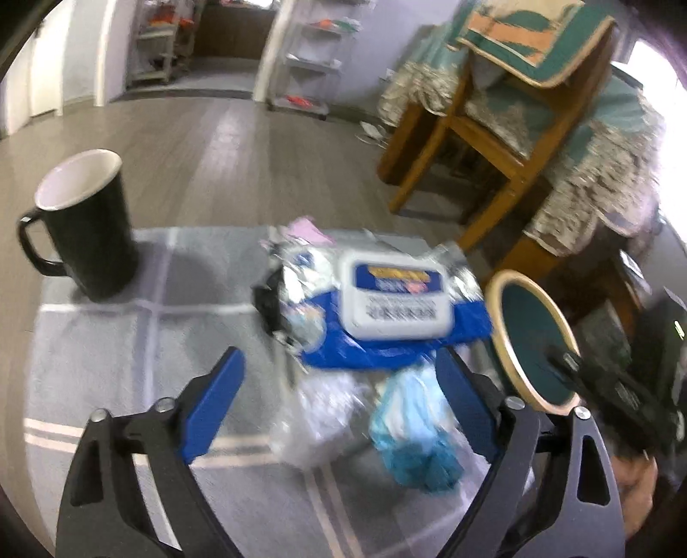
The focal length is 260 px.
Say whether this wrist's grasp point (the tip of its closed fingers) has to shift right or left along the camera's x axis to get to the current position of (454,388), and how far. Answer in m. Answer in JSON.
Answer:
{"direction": "right", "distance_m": 0.044}

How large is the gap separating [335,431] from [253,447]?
0.233 ft

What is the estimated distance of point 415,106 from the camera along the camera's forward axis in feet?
2.50

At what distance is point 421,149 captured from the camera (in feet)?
2.90

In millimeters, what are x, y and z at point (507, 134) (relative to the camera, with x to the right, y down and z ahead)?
(415, -364, 484)

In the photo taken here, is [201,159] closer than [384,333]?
No

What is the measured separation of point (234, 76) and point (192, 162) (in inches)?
65.20

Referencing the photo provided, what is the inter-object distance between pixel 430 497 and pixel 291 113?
1.58m

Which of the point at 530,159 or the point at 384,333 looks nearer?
the point at 384,333

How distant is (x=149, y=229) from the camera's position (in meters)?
0.23

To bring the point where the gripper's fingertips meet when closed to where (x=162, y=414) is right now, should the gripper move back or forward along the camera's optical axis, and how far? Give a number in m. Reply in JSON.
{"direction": "back", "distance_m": 0.071}

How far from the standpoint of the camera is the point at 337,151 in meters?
1.06

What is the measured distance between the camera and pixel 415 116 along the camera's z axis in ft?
2.54

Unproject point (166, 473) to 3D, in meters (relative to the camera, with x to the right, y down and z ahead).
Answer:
(-0.042, 0.046, 0.040)

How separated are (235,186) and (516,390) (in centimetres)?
79.8

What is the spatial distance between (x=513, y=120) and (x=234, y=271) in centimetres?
67.6

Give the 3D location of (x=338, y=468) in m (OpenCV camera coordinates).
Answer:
(-0.002, 0.146, 0.168)

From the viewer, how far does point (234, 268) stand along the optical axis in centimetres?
25.0

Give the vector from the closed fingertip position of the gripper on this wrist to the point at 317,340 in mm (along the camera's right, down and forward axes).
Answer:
(-14, 3, 34)

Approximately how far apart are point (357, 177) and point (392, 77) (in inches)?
35.11

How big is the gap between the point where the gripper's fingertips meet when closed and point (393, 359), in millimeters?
60

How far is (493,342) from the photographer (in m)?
0.30

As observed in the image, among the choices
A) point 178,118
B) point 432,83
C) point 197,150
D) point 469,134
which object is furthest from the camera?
point 178,118

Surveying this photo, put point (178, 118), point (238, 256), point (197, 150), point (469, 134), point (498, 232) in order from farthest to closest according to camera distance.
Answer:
point (498, 232)
point (178, 118)
point (197, 150)
point (469, 134)
point (238, 256)

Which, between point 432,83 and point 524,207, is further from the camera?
point 432,83

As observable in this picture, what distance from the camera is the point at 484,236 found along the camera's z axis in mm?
555

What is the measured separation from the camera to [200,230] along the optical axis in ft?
0.85
